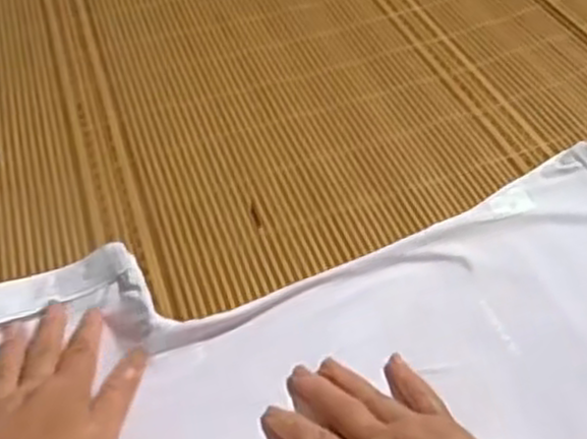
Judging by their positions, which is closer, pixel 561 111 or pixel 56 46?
pixel 561 111

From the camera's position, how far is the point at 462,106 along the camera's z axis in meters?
0.747

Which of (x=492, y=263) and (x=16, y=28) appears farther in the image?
(x=16, y=28)

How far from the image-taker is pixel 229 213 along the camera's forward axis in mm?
667

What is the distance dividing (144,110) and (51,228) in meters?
0.160

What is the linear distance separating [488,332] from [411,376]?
0.070m

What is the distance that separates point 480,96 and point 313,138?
7.08 inches

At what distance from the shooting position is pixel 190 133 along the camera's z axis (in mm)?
750

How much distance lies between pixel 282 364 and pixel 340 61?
38.1 cm

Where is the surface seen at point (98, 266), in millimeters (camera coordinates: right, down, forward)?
(-142, 33, 618)

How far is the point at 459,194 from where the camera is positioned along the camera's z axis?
0.661 metres

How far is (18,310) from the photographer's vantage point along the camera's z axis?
1.983ft

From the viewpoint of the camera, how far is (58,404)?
0.516m

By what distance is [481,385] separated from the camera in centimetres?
52.6

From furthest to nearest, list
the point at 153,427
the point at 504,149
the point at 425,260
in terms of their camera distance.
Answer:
the point at 504,149 → the point at 425,260 → the point at 153,427

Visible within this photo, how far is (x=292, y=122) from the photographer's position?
0.745 metres

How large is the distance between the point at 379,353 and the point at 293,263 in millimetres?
112

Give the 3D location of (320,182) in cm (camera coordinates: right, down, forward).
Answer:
(2.5, -3.3, 67.8)

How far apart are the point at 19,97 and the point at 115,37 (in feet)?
0.415

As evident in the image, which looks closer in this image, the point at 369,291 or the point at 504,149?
the point at 369,291

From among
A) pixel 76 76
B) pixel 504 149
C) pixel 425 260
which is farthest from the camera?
pixel 76 76

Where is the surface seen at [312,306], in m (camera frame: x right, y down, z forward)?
(0.016, 0.063, 0.578)

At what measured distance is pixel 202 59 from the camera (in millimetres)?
838
